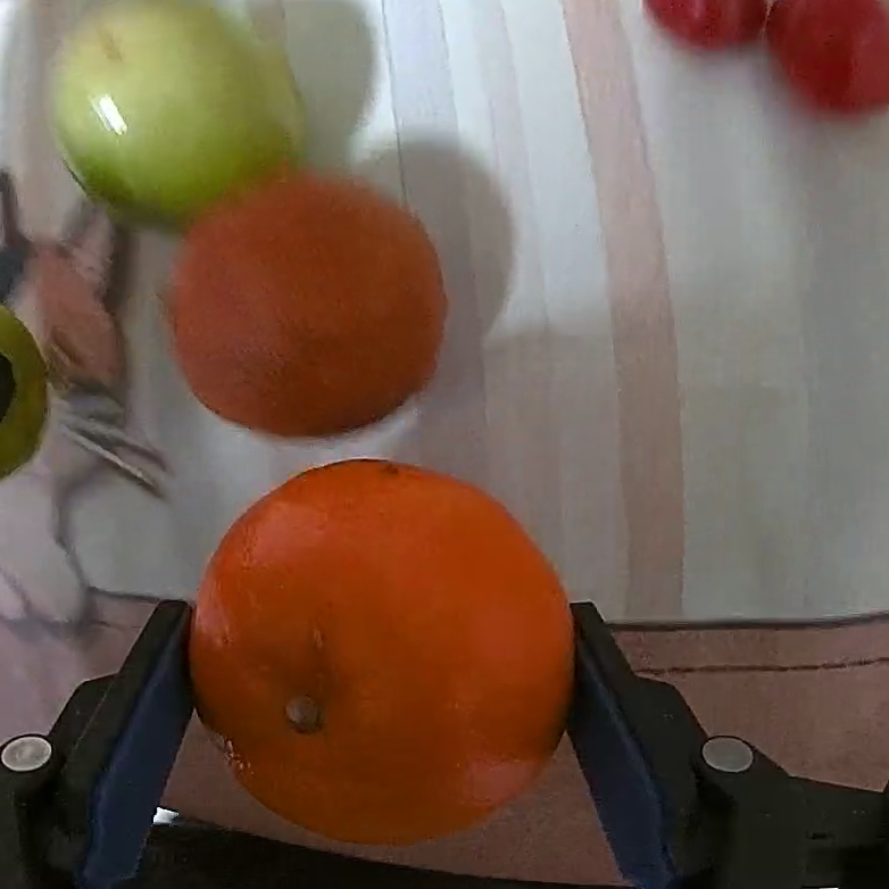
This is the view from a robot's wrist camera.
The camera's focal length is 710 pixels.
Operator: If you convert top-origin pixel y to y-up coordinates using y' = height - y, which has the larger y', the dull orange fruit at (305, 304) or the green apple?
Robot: the green apple
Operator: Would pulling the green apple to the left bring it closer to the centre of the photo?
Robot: no
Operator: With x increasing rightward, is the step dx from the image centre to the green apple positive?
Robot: no
